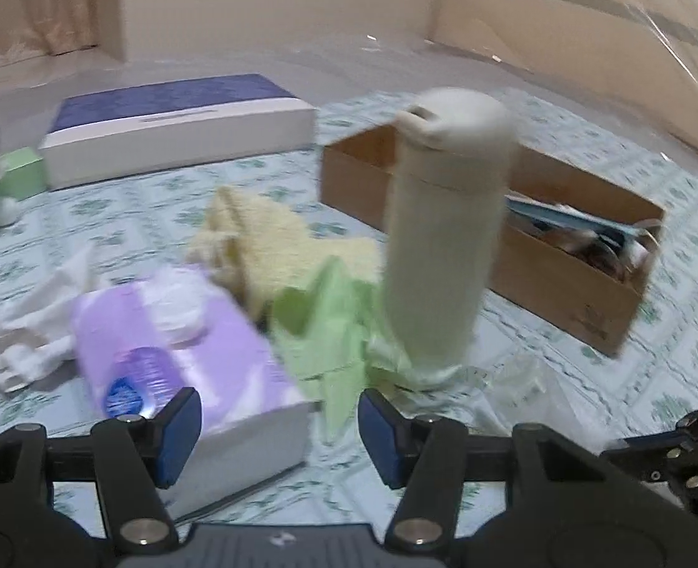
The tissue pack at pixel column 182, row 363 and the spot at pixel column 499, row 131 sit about 18.9 centimetres from each other.
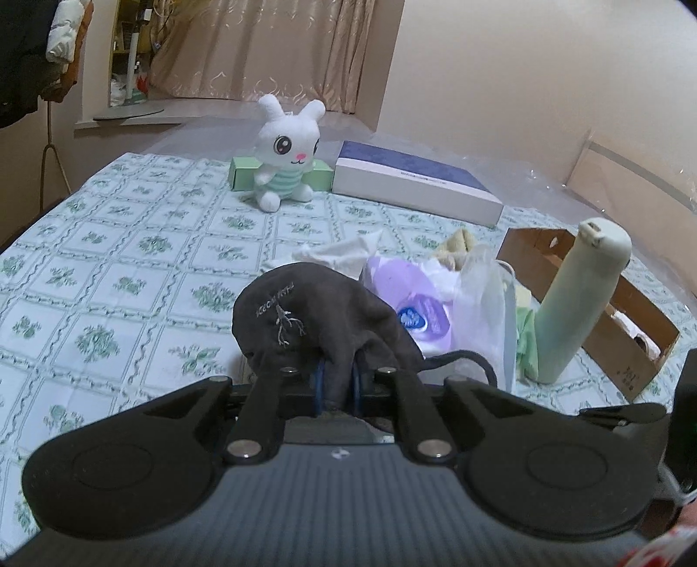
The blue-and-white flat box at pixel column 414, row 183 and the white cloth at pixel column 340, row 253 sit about 31.7 centimetres from each other.
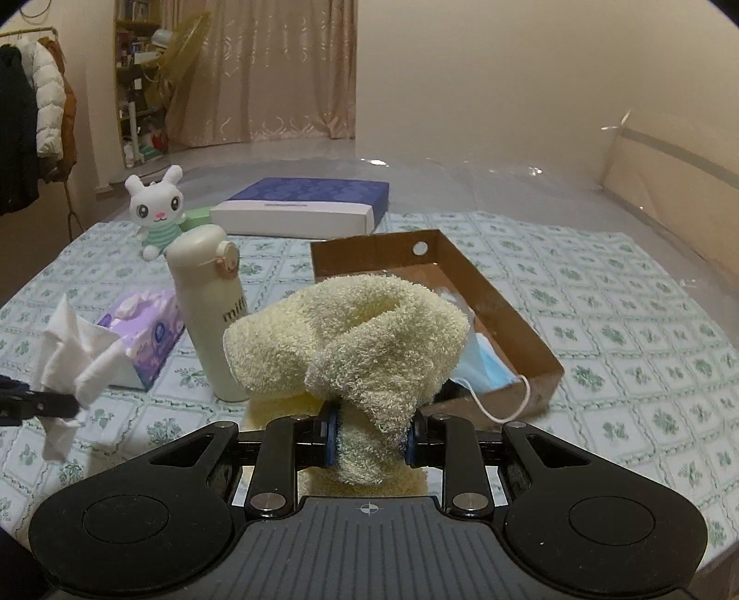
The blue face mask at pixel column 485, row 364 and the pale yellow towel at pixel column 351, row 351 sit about 26.6 centimetres from each other.
